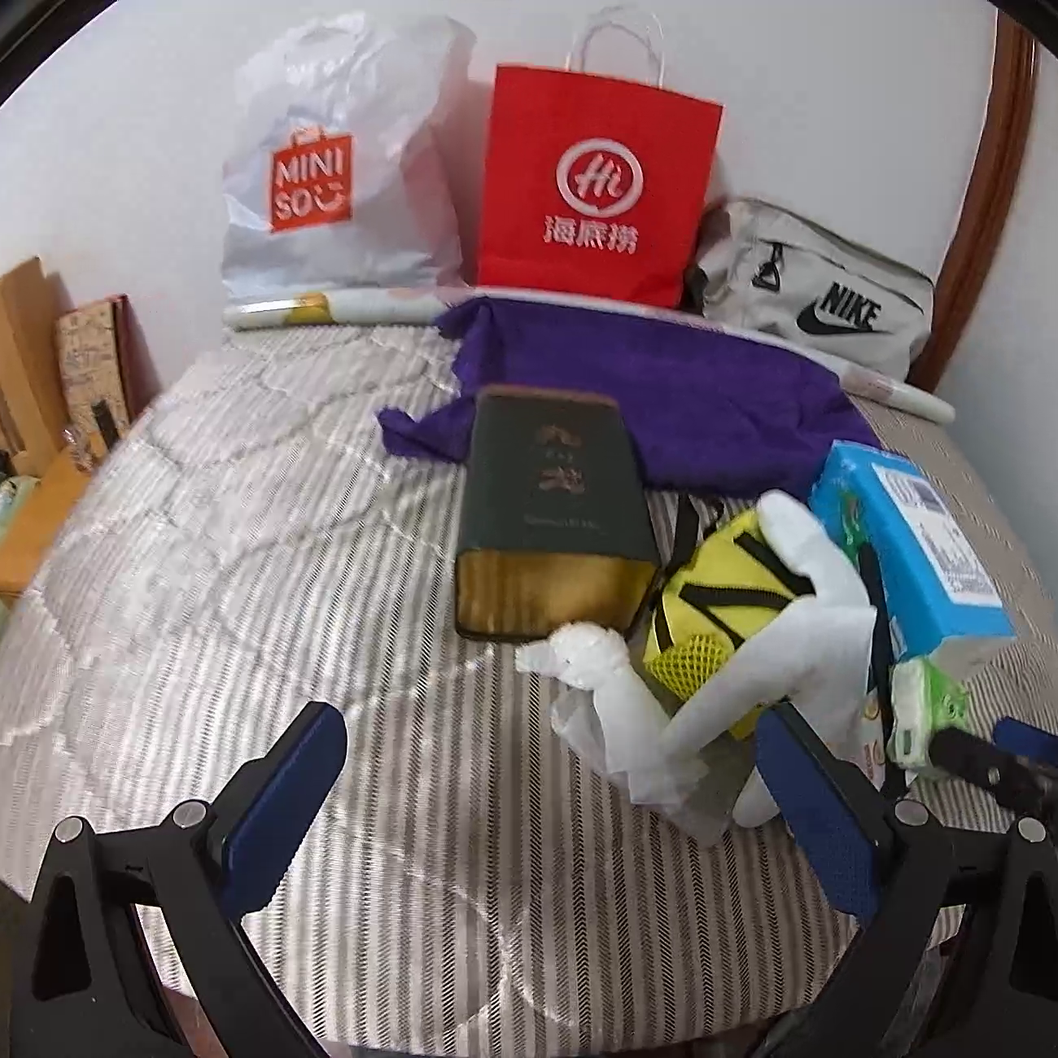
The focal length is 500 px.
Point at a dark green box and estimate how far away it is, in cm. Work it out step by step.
Pixel: (553, 505)
Edges: (460, 510), (652, 527)
Apparent span = sqrt((652 - 460)^2 + (527 - 510)^2) = 193 px
Physical span ≈ 7.5 cm
Depth = focal length * physical span / apparent span = 500 * 7.5 / 193 = 19.4 cm
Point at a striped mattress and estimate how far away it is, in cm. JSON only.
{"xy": [235, 570], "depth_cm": 22.5}
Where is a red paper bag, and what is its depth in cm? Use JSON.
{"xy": [601, 196], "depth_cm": 39.8}
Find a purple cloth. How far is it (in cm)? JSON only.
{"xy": [691, 391], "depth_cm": 39.1}
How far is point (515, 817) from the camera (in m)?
0.17
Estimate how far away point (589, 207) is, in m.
0.41
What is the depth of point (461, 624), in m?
0.21
